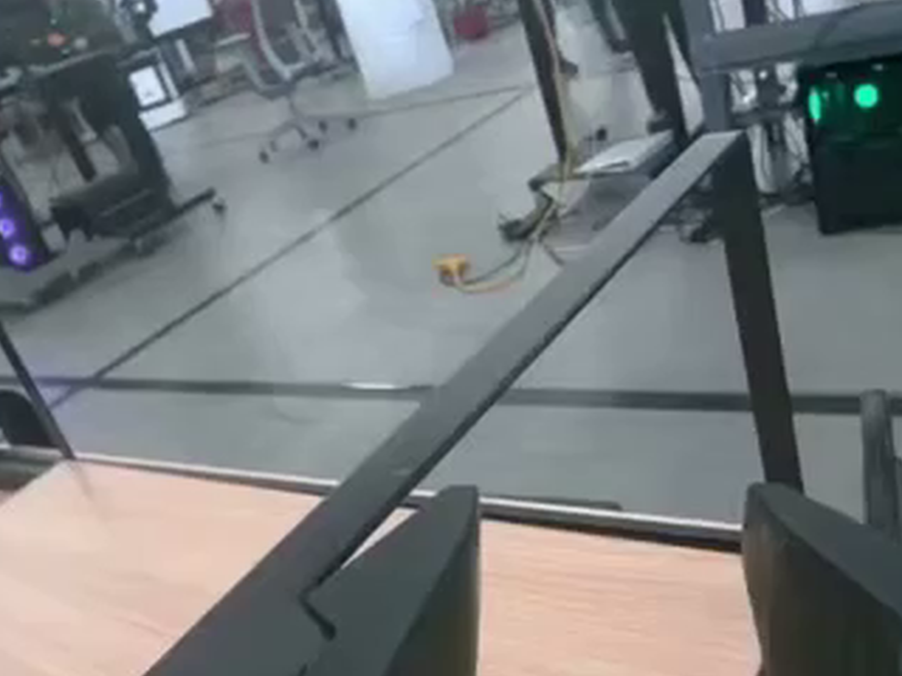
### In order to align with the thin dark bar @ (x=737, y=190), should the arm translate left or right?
right

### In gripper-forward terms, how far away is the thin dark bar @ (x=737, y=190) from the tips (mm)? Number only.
130

